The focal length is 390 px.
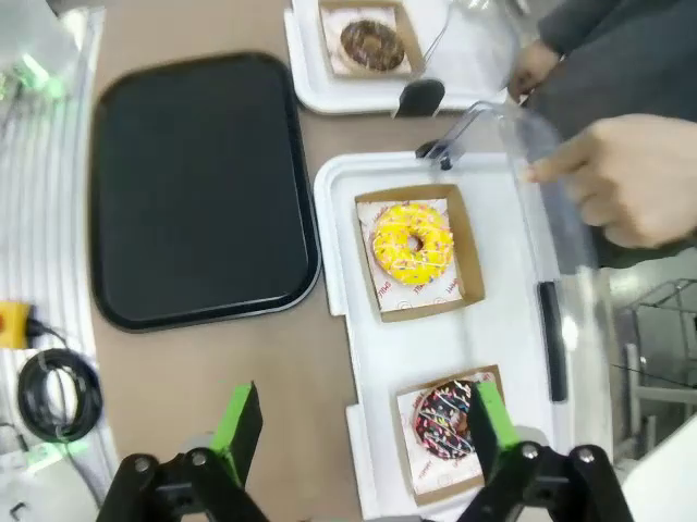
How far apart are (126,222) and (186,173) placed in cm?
9.0

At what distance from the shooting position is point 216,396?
0.389 meters

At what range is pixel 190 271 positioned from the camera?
15.89 inches

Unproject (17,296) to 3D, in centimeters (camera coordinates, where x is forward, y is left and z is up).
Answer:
(48.2, 54.3, -4.5)

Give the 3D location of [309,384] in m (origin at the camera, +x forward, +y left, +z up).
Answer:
(0.408, 0.042, -0.123)

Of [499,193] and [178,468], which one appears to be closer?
[178,468]

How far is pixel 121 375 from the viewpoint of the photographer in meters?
0.372

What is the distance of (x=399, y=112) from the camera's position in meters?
0.466

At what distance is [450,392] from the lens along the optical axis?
0.395 m

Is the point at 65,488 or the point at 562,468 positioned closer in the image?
the point at 562,468

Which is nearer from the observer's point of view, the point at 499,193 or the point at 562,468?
the point at 562,468

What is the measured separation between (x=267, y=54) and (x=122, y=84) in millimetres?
200

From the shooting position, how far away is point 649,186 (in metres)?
0.183

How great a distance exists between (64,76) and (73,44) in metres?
0.072

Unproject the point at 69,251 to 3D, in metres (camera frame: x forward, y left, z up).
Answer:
(0.508, 0.439, 0.027)

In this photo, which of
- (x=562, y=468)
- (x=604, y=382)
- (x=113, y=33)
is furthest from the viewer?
(x=113, y=33)

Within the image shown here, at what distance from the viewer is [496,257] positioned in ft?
1.541

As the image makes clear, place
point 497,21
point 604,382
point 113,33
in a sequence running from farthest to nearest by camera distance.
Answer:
point 113,33, point 497,21, point 604,382

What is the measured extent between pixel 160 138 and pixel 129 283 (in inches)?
6.99

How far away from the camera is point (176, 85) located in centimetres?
43.6

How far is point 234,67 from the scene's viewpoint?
45.2 centimetres

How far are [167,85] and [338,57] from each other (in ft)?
0.742

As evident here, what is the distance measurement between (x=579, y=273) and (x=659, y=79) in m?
0.288
